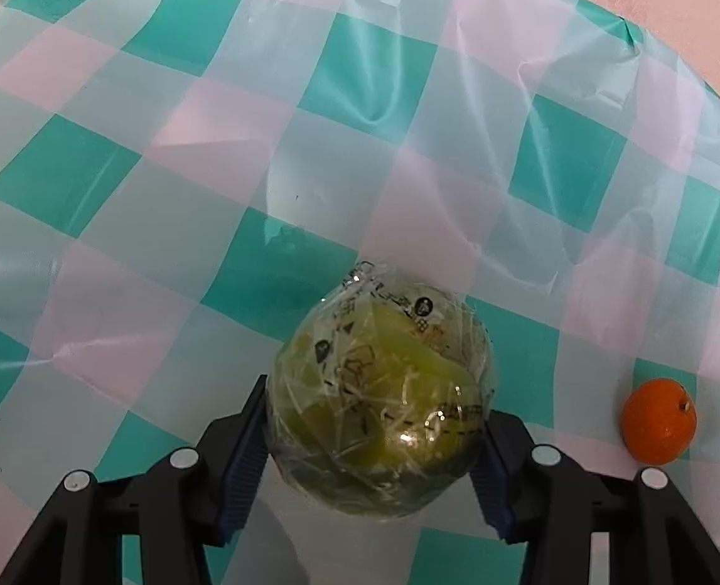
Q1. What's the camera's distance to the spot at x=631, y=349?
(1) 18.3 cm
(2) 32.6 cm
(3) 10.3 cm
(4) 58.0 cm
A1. (1)

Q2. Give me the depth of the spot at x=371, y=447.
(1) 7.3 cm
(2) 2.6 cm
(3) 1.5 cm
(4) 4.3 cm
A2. (1)

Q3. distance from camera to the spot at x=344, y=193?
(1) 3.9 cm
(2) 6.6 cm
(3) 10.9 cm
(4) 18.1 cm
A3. (4)

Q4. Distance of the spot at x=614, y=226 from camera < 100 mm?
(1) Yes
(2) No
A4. (2)

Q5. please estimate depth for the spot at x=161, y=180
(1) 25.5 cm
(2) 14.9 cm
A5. (2)

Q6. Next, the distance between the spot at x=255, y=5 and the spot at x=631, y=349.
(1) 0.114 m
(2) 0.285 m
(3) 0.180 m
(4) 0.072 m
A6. (2)

